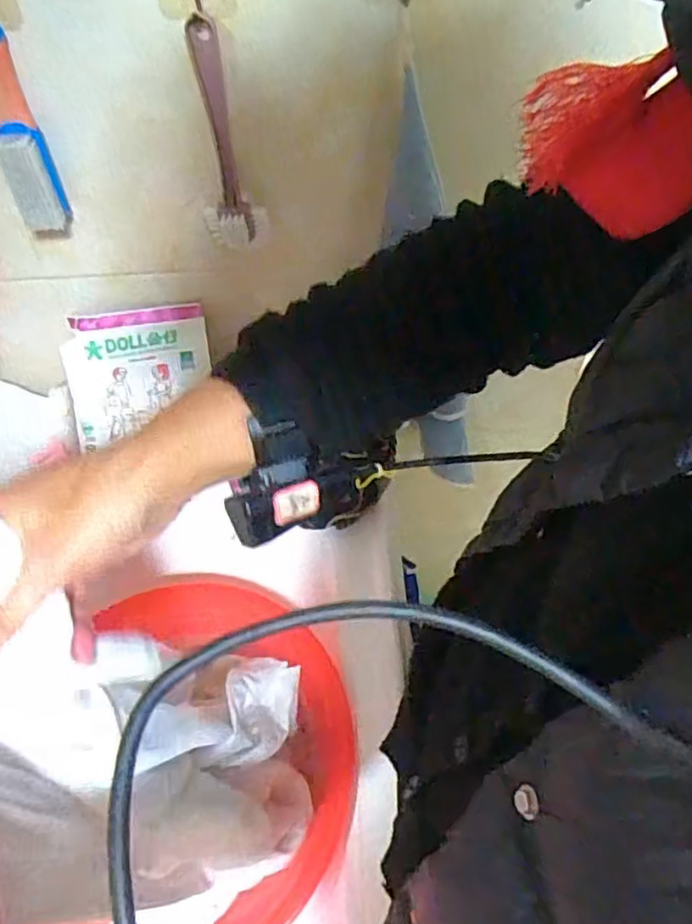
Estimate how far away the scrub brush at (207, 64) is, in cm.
58.8
